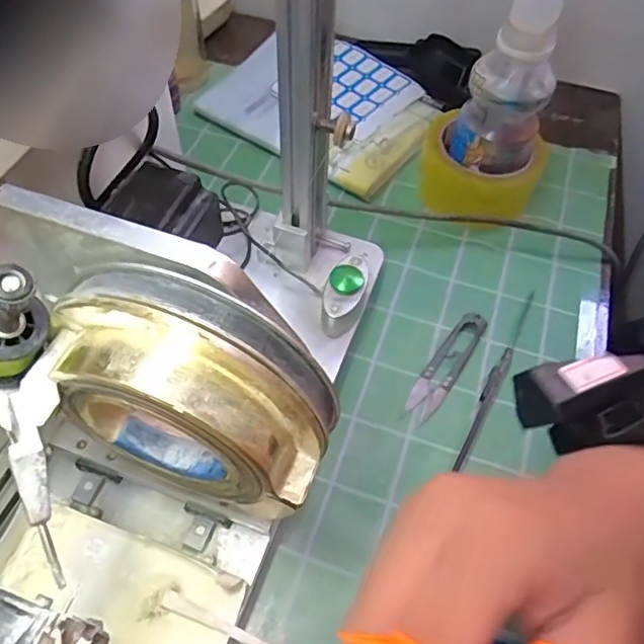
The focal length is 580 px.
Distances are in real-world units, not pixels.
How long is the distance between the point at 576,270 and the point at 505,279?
61 millimetres

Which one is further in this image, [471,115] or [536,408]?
[471,115]

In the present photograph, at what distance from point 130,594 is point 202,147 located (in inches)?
16.02

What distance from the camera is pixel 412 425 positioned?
1.283 ft

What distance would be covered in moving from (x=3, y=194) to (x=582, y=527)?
235 mm

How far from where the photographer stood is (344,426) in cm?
39.2

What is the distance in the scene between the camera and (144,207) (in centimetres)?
32.8

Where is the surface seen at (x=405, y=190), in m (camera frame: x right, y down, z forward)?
(0.076, -0.120, 0.528)

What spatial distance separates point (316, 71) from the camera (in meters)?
0.320

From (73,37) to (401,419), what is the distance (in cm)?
29.5

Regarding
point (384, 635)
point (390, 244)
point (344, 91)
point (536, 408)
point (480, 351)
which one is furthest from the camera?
point (344, 91)

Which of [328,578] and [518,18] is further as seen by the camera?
[518,18]

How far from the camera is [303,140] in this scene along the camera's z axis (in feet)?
1.154

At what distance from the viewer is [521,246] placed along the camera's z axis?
19.10 inches

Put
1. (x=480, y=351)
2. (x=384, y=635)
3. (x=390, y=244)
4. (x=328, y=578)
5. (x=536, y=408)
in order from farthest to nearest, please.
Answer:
(x=390, y=244) > (x=480, y=351) > (x=328, y=578) > (x=536, y=408) > (x=384, y=635)

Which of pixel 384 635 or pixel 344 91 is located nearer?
pixel 384 635

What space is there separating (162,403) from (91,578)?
18.0 centimetres

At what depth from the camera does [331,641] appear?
1.042 feet

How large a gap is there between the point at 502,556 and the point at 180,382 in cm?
11.5

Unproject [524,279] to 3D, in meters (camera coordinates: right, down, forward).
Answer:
(0.163, -0.034, 0.468)

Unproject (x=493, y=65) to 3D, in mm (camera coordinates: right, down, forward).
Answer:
(125, -188, 423)

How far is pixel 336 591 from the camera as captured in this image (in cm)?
33.2

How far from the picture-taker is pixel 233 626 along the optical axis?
298 millimetres
